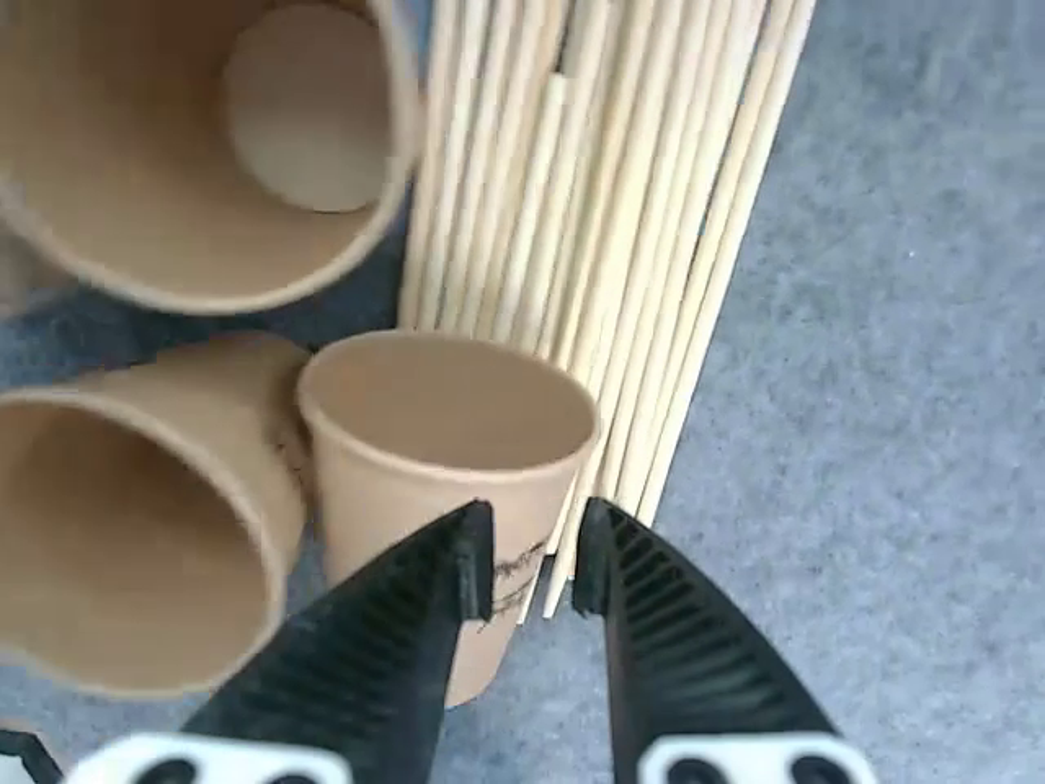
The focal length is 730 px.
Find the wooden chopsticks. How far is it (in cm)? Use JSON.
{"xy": [653, 214], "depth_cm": 20.5}
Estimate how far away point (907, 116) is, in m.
0.20
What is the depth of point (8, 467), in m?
0.17
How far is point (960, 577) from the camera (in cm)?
25.6
